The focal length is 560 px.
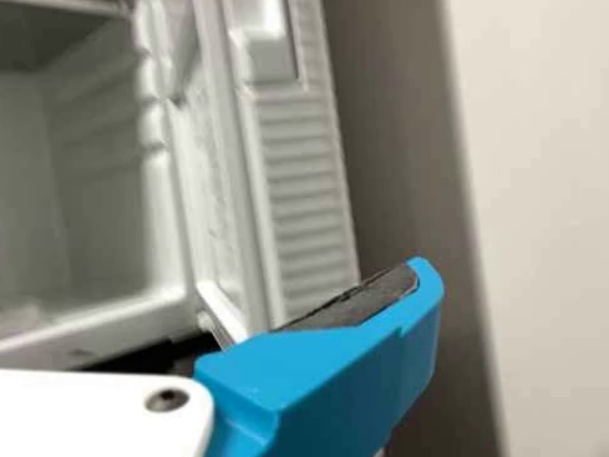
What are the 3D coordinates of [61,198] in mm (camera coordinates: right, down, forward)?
(-276, -35, 662)

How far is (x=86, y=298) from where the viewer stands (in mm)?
573

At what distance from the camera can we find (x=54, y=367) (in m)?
0.445

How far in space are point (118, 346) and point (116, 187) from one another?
6.91 inches

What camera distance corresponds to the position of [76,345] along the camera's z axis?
45.4cm

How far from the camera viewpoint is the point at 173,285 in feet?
1.675

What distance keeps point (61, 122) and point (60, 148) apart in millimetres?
31

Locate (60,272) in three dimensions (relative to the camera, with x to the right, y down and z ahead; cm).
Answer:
(-28.3, 5.0, 67.9)

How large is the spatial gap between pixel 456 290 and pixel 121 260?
0.397 m

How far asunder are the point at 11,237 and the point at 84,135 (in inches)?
5.93

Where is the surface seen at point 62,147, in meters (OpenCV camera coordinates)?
(-0.269, -0.091, 0.647)

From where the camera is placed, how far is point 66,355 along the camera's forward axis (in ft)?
1.477

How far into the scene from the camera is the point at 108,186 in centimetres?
58.4

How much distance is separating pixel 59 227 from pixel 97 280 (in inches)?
3.92

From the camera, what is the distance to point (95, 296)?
0.563 meters

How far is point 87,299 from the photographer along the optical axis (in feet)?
1.848

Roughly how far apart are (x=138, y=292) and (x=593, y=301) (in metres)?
0.424

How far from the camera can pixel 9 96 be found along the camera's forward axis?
0.640 metres
